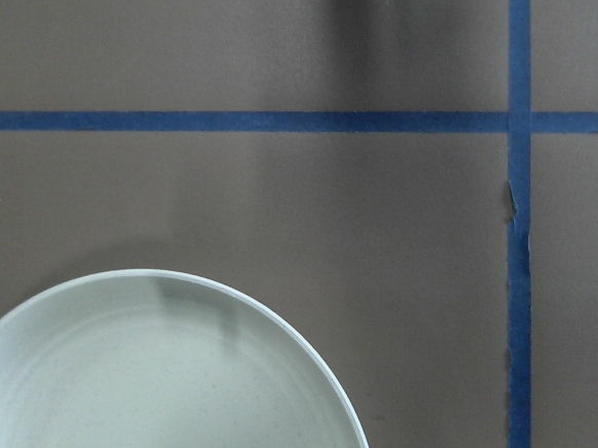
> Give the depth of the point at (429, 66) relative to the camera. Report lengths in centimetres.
The camera is 22.7 centimetres from the point at (429, 66).
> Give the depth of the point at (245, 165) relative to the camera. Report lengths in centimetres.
The camera is 23.2 centimetres from the point at (245, 165).
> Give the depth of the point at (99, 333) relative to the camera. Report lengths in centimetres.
The camera is 22.6 centimetres from the point at (99, 333).
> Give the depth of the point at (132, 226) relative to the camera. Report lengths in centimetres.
The camera is 23.5 centimetres from the point at (132, 226).
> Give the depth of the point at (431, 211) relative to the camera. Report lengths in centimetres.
The camera is 22.4 centimetres from the point at (431, 211).
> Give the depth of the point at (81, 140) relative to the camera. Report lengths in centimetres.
The camera is 23.8 centimetres from the point at (81, 140).
